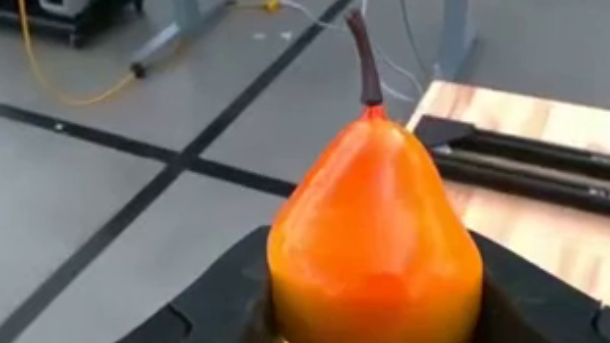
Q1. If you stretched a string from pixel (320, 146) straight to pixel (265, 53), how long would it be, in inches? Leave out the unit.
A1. 27.3

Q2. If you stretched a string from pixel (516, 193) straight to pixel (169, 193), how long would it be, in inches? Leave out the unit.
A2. 59.0

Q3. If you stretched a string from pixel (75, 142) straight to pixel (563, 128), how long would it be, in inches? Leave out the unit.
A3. 74.2

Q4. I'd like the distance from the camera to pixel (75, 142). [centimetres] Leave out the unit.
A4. 223.6

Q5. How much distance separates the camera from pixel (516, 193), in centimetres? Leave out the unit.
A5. 63.2

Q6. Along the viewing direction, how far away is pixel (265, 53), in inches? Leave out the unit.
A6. 104.3

